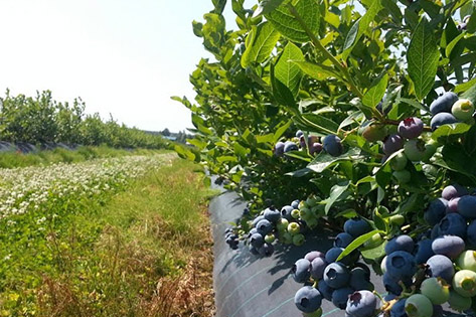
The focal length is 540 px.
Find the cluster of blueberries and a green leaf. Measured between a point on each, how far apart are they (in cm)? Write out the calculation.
Cluster of blueberries: at (403, 285), depth ≈ 26.6 cm
Green leaf: at (423, 59), depth ≈ 30.4 cm
Difference across the image ≈ 12.0 cm
Depth difference = 30.4 − 26.6 = 3.8 cm
Distance = √(difference across the image² + depth difference²) = √(12.0² + 3.8²) = 12.6 cm
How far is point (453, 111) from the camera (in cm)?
29.3
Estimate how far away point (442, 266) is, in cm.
25.2
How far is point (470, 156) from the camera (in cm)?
30.5
